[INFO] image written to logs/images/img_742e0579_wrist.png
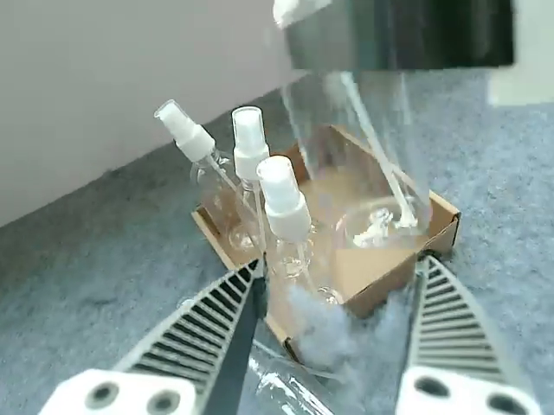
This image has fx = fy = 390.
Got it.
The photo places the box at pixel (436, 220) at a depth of 29cm.
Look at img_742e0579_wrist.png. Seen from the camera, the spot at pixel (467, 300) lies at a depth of 10cm.
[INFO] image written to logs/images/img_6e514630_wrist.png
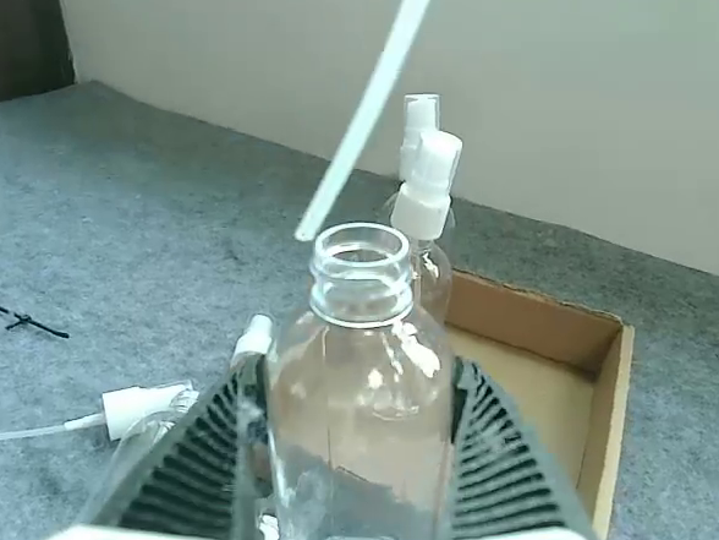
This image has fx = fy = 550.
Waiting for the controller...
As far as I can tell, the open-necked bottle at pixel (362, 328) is 10cm from the camera.
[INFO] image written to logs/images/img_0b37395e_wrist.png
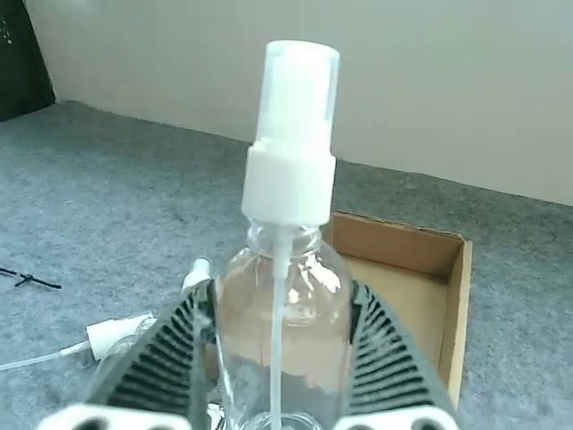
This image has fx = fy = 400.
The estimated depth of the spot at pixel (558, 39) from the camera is 35cm.
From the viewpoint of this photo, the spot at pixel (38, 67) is 66cm away.
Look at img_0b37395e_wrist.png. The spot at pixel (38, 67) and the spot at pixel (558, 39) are 72cm apart.
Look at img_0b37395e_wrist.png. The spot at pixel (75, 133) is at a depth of 58cm.
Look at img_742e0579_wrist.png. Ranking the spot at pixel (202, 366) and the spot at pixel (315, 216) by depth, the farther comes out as the spot at pixel (315, 216).
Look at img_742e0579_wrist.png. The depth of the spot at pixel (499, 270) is 28cm.
